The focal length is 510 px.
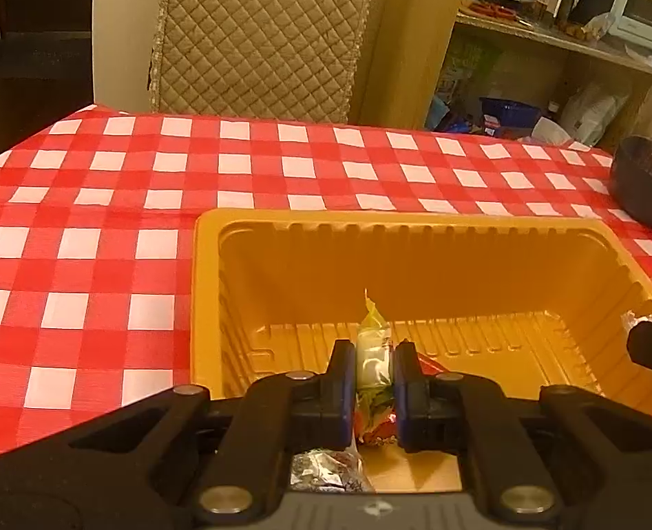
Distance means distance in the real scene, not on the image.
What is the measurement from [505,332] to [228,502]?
0.30 m

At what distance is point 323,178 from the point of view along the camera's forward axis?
17.14 inches

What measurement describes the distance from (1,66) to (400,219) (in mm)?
2751

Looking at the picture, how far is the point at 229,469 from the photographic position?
0.07m

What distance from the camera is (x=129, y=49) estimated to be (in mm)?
1160

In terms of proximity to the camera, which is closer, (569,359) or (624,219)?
(569,359)

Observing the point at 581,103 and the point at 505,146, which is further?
the point at 581,103

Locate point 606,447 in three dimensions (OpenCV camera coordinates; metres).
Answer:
(0.042, 0.029, 0.067)

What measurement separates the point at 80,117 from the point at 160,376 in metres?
0.31

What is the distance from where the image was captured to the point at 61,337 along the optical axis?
0.27m

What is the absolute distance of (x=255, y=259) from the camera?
0.28 m

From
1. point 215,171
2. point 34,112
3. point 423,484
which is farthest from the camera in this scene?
point 34,112

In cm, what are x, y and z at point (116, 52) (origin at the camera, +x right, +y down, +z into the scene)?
(-55.0, -53.0, 116.1)

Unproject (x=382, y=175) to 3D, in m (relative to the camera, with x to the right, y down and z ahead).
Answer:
(0.050, -0.080, 0.453)

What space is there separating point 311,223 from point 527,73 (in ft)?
4.20

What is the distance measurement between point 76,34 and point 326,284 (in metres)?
2.95

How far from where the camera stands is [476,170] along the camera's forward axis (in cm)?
49.5

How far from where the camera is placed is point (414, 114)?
100.5 centimetres

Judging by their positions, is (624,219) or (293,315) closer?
(293,315)

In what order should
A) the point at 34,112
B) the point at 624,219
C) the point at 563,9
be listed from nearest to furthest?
the point at 624,219 < the point at 563,9 < the point at 34,112

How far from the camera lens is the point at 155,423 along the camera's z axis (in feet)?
0.29

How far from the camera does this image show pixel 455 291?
0.32 metres

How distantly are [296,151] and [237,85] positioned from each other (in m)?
0.64
